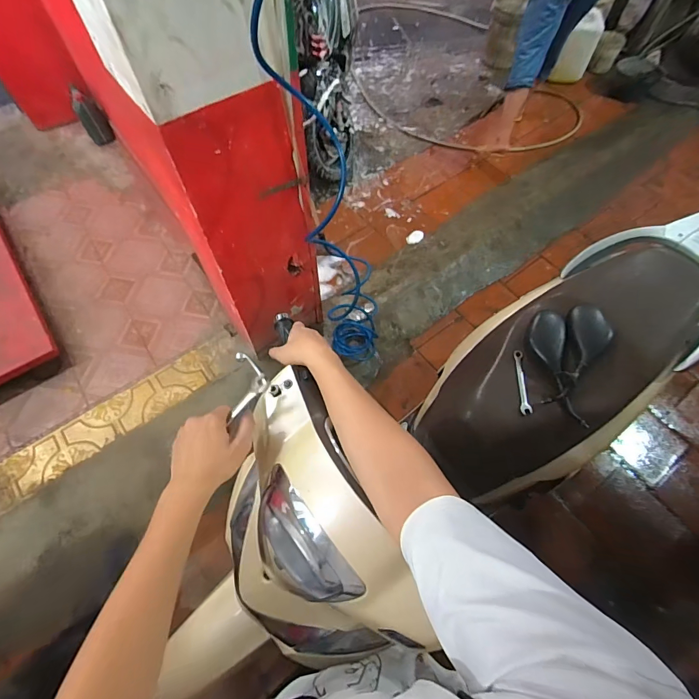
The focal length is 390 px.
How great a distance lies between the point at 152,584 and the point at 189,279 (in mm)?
1763

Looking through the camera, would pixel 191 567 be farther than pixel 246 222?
Yes

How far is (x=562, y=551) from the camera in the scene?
4.052 feet

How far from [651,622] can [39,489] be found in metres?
2.070

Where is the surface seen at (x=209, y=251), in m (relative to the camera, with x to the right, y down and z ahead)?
(-0.401, -0.280, 1.156)

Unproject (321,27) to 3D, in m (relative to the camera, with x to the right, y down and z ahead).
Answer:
(-0.127, -1.472, 1.848)

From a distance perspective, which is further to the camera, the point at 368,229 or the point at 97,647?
the point at 368,229

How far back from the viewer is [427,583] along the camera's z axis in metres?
0.348

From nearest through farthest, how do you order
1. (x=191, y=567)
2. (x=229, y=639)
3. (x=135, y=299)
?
(x=229, y=639)
(x=191, y=567)
(x=135, y=299)

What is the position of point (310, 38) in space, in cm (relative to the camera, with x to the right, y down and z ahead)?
(-17.7, -142.7, 185.4)

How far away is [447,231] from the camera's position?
2093mm

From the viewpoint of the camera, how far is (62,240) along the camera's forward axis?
2036 mm

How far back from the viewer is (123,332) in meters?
1.814

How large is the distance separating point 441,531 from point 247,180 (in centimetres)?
97.0

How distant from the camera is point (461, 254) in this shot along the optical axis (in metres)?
1.961

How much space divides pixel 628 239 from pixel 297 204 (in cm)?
91.1

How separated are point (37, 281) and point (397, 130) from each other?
2.150 m

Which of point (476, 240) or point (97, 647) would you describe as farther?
point (476, 240)

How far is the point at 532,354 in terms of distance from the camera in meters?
0.889

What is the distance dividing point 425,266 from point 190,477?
1.612 meters

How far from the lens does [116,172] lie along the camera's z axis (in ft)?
7.626

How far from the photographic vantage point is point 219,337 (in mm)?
1807

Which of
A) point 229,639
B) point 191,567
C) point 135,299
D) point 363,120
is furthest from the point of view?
point 363,120
